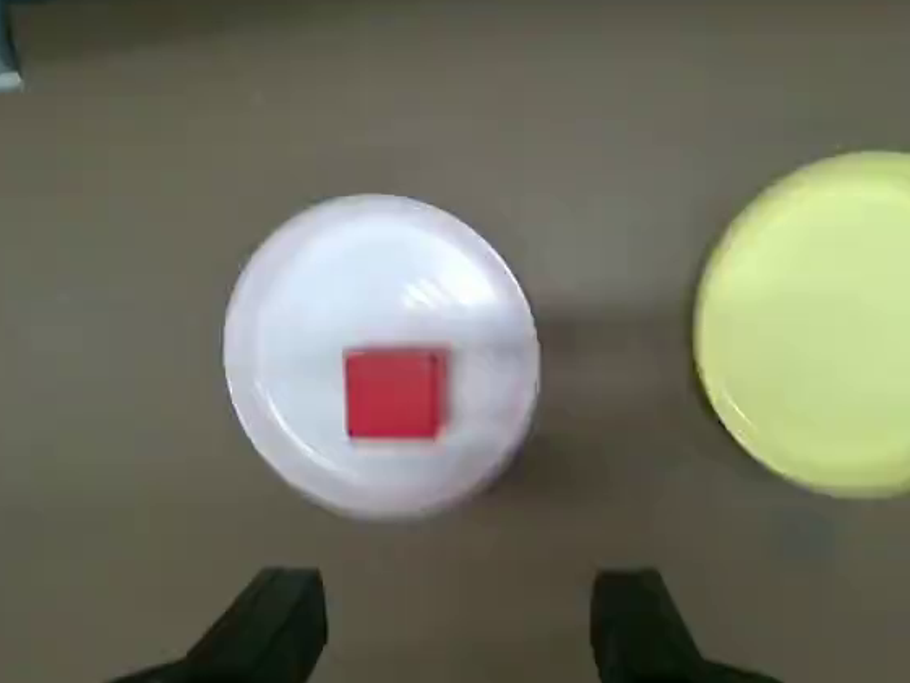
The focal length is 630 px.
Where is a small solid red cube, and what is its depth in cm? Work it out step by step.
Position in the image: (394, 385)
Endpoints: (346, 393), (446, 393)
Span in the image = 446 - 346 = 100 px
Physical span ≈ 5.4 cm
Depth = focal length · physical span / span in the image = 630 · 5.4 / 100 = 34.0 cm
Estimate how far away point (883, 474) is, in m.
0.357
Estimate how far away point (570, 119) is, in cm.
35.1
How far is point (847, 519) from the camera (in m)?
0.375
